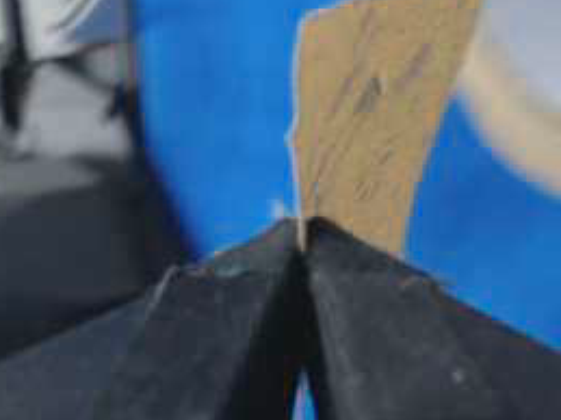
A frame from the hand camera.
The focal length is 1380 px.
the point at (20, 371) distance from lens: 9 cm
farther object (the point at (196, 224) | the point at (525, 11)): the point at (196, 224)
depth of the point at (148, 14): 47 cm
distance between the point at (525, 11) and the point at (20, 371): 17 cm
